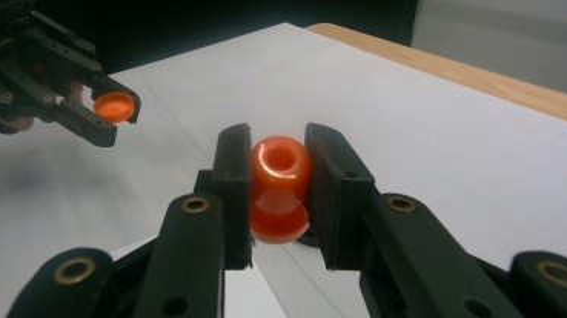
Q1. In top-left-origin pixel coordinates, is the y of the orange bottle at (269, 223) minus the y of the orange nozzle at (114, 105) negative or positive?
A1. Positive.

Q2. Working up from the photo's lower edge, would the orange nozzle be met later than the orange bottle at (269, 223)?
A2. Yes.

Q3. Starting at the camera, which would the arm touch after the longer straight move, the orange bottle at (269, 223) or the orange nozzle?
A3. The orange nozzle.

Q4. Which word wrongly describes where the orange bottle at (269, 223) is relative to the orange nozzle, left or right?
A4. Left.

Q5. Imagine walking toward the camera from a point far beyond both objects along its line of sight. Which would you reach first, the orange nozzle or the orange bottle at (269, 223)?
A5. The orange nozzle.

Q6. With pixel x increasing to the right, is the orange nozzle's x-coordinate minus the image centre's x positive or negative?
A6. Negative.

